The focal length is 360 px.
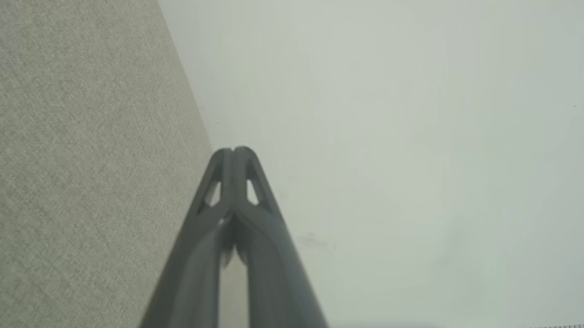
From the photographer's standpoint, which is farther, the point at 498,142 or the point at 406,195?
the point at 406,195

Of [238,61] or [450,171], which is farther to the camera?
[450,171]

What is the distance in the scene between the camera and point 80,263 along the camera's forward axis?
199 millimetres

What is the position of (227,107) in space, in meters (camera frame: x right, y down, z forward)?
(-0.128, -0.112, 0.685)

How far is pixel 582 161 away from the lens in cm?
84.0

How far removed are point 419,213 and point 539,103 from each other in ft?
1.147

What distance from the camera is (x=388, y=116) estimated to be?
72.6cm

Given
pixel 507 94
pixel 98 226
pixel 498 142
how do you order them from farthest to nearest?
1. pixel 498 142
2. pixel 507 94
3. pixel 98 226

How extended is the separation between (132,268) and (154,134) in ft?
0.378

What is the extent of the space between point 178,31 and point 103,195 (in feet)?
1.439

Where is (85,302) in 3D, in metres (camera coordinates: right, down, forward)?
(-0.121, 0.082, 0.201)

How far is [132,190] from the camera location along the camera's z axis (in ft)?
0.843

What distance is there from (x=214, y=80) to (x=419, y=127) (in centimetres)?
42.3

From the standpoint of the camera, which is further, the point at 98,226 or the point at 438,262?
the point at 438,262

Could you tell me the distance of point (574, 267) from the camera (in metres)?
0.986

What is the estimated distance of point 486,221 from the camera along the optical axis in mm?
951

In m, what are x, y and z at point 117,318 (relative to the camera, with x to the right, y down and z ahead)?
(-0.115, 0.102, 0.228)

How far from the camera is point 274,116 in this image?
0.707 metres

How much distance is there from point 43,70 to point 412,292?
116.2 centimetres

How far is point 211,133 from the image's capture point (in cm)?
72.2

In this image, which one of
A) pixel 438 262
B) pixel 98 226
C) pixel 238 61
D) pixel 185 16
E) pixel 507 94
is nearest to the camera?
pixel 98 226

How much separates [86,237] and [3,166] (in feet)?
0.226

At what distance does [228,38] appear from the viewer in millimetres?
593
